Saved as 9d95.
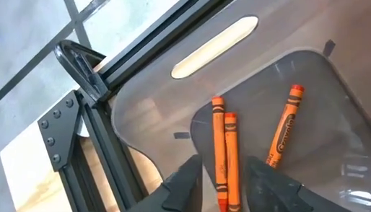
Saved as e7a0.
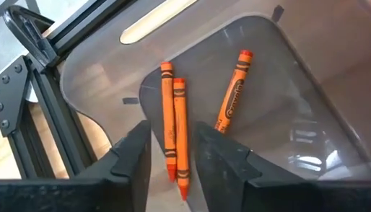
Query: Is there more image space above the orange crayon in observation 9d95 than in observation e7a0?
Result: yes
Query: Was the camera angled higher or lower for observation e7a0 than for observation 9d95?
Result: lower
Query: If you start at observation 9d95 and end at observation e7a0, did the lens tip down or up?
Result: down
